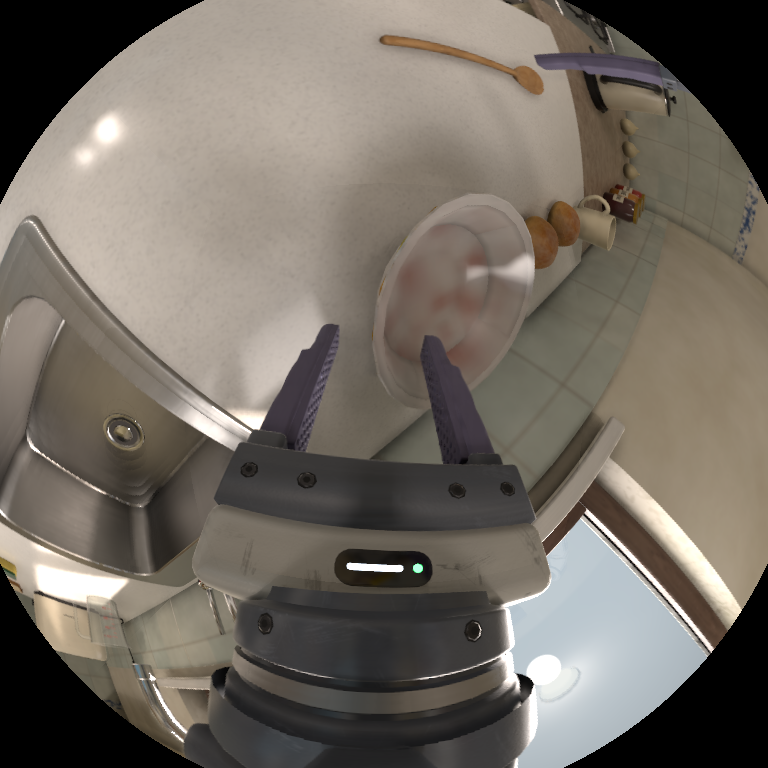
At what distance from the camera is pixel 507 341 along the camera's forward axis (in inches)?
12.27

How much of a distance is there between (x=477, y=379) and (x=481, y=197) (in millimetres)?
220

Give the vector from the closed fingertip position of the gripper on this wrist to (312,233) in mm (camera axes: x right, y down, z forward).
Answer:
(-56, -94, 11)

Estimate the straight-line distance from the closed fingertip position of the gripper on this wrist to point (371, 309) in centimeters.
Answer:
10.0

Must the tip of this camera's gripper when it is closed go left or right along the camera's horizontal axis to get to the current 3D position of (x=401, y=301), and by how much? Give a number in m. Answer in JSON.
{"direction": "right", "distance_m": 0.021}

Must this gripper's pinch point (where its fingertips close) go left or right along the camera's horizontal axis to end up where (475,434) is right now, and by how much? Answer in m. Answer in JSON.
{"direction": "right", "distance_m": 0.036}

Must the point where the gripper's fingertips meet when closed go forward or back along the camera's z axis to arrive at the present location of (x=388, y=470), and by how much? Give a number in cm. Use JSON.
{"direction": "back", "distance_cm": 10.4}

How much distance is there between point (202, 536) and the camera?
0.038 m

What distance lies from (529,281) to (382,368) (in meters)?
0.222

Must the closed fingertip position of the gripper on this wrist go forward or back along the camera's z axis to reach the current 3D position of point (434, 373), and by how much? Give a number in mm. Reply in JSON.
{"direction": "back", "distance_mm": 37}

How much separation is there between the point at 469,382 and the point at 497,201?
21.5cm

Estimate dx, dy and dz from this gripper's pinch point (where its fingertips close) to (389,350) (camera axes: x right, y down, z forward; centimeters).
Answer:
(0.8, -0.5, 8.7)

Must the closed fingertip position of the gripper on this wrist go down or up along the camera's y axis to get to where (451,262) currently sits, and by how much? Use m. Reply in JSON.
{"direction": "up", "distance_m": 0.113}

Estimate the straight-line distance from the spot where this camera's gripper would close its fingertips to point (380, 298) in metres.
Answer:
0.030

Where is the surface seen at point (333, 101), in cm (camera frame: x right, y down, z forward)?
(-4.0, -22.3, 10.8)

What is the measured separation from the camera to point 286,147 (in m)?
0.121

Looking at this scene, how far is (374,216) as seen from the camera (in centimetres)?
19.5

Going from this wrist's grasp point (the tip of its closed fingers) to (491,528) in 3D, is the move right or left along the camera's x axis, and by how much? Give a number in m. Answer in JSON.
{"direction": "right", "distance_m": 0.028}

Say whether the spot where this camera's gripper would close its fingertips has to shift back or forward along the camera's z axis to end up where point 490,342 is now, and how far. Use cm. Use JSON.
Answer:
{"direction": "forward", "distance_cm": 15.3}

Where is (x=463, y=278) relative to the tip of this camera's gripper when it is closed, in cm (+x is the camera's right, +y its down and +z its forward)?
(10.1, -10.3, 12.4)
